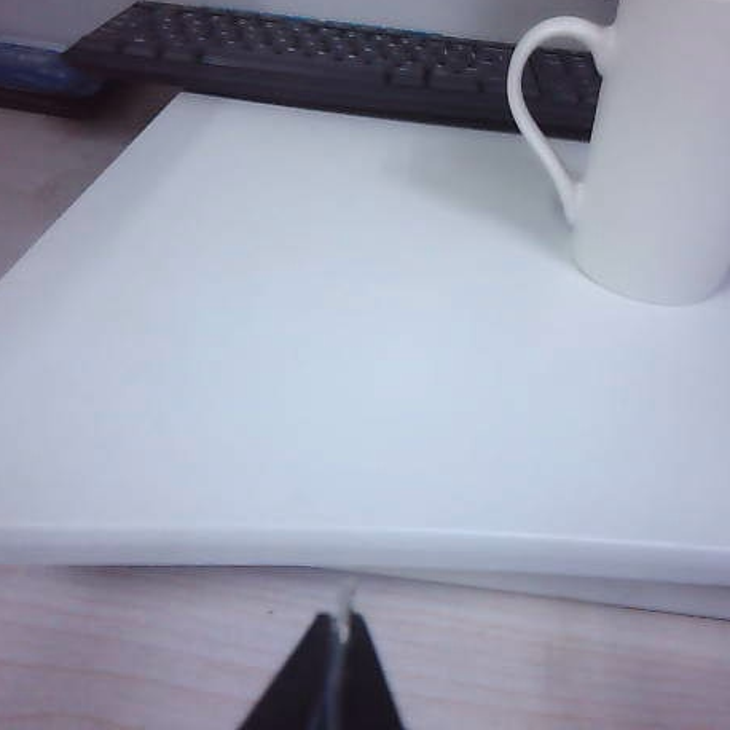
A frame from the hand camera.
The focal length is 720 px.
**Question:** How deep is the white cup relative to the fingertips, in the gripper's pointing direction, in centimetres? Answer in JSON.
**Answer:** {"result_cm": 20.9}

**Question:** Sideways, where's the white cup compared to the fingertips, in centimetres? Answer in JSON. Use signs: + is right.
**Answer:** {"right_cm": 11.4}

